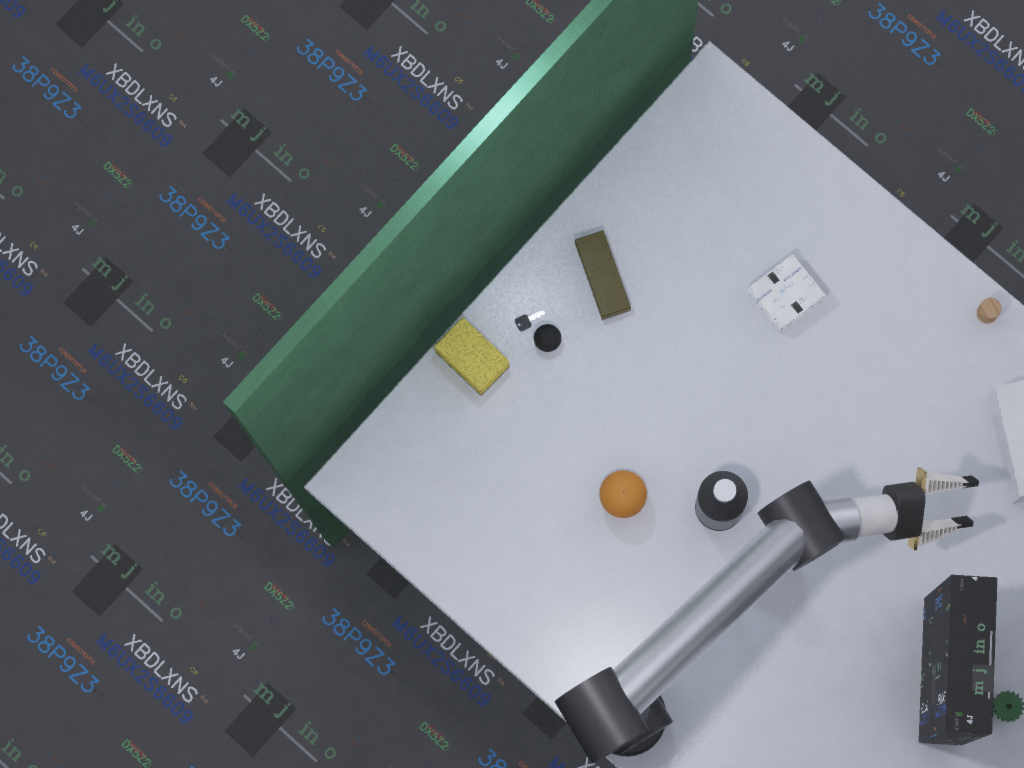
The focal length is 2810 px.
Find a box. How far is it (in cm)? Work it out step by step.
Pixel: (786, 293)
Edges: (763, 311), (809, 276)
Span in the image = √((809 − 763)² + (311 − 276)²) = 58 px
Real span ≈ 8.3 cm
Depth = focal length × real span / span in the image = 2810 × 8.3 / 58 = 402.1 cm
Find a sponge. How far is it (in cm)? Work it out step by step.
Pixel: (472, 356)
Edges: (447, 332), (496, 379)
Span in the image = √((496 − 447)² + (379 − 332)²) = 68 px
Real span ≈ 9.7 cm
Depth = focal length × real span / span in the image = 2810 × 9.7 / 68 = 400.8 cm
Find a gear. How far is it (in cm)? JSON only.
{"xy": [1011, 702], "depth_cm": 387.9}
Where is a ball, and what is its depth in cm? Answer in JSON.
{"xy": [547, 338], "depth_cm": 396.3}
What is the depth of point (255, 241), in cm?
492.6
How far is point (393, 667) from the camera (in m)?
4.79
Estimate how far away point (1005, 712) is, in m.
3.88
